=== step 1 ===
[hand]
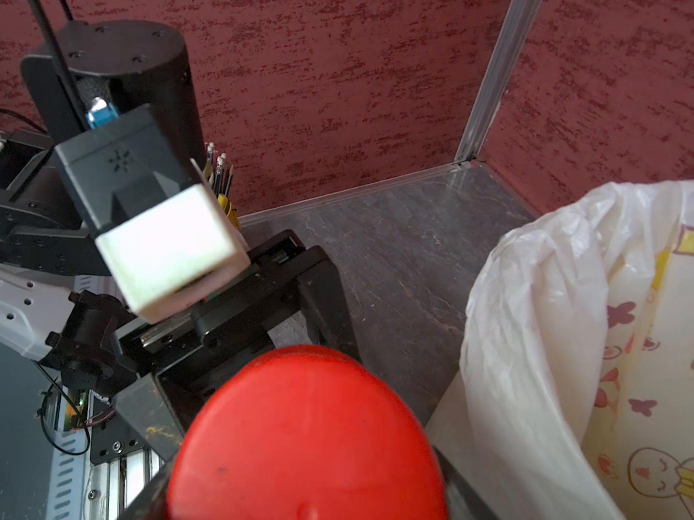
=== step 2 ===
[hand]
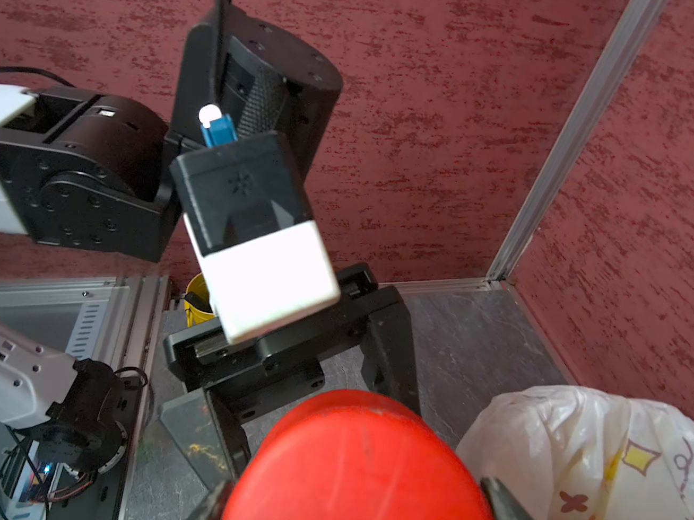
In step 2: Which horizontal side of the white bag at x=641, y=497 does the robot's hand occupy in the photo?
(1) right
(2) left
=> (2)
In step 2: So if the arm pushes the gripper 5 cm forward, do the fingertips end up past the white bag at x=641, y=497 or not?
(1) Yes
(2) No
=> (2)
